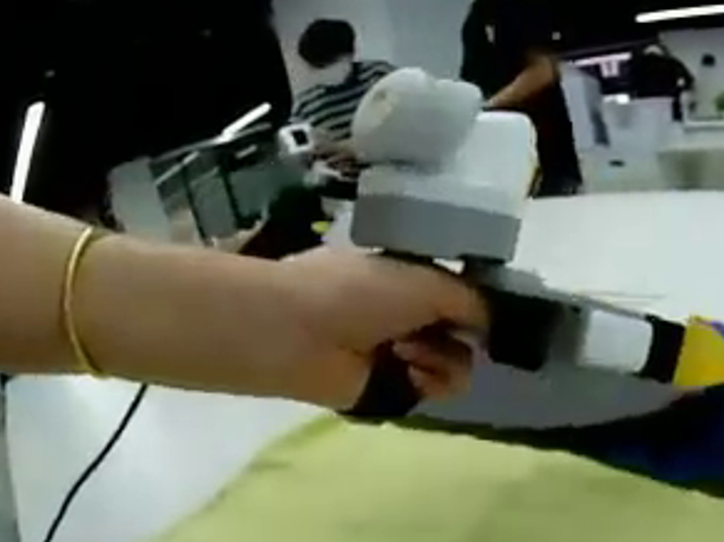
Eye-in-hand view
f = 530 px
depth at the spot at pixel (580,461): 25.5 cm.
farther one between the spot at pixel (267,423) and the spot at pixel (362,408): The spot at pixel (267,423).
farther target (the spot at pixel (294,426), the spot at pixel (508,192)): The spot at pixel (294,426).
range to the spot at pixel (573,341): 20.0 cm.
